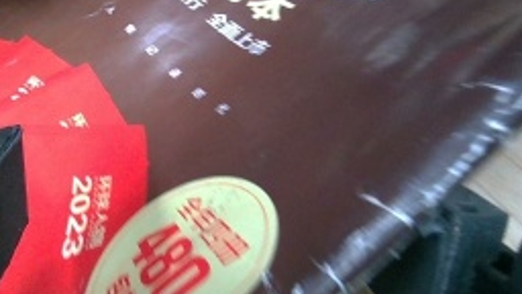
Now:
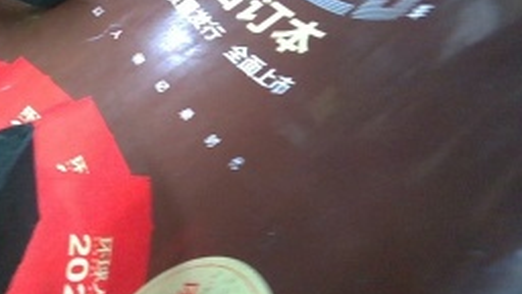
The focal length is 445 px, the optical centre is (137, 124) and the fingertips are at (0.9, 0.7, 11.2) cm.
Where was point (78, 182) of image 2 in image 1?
[79, 135]
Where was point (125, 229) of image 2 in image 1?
[123, 168]
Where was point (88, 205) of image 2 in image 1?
[88, 153]
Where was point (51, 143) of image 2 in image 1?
[54, 105]
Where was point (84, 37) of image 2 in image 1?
[82, 15]
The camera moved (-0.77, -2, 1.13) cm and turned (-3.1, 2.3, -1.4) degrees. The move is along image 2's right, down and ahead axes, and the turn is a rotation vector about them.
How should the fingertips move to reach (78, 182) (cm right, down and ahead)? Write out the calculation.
Same point in image 1: (79, 135)
Lens distortion: small
Corrected for the turn = (79, 135) rotated by (3.1, -2.3, 1.4) degrees = (61, 109)
Shift in y = 109 - 182 = -73 px
Pixels from centre = 109 - 124 = -15 px
Depth = (focal length * move down - pixels from centre * move ahead) / shift = (445 * (-2) - (-15) * 1.13) / (-73) = (-890 - (-16.95)) / (-73) = -873.05 / (-73) = 12.0 cm
Right of the camera = (x - centre x) * depth / focal length = (78 - 137) * 12.0 / 445 = -1.6 cm
Down from the camera = (y - centre y) * depth / focal length = (182 - 124) * 12.0 / 445 = 1.6 cm
Offset = (right, down, depth) - fingertips = (-1.6, 1.6, 12.0) - (0.9, 0.7, 11.2) = (-2.5, 0.9, 0.8) cm
Is that point where the fingertips would close? maybe
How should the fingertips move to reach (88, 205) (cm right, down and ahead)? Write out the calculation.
Same point in image 1: (88, 153)
Lens distortion: small
Corrected for the turn = (88, 153) rotated by (3.1, -2.3, 1.4) degrees = (70, 128)
Shift in y = 128 - 205 = -77 px
Pixels from centre = 128 - 124 = 4 px
Depth = (focal length * move down - pixels from centre * move ahead) / shift = (445 * (-2) - 4 * 1.13) / (-77) = (-890 - 4.52) / (-77) = -894.52 / (-77) = 11.6 cm
Right of the camera = (x - centre x) * depth / focal length = (88 - 137) * 11.6 / 445 = -1.3 cm
Down from the camera = (y - centre y) * depth / focal length = (205 - 124) * 11.6 / 445 = 2.1 cm
Offset = (right, down, depth) - fingertips = (-1.3, 2.1, 11.6) - (0.9, 0.7, 11.2) = (-2.2, 1.4, 0.4) cm
Is that point where the fingertips would close? maybe
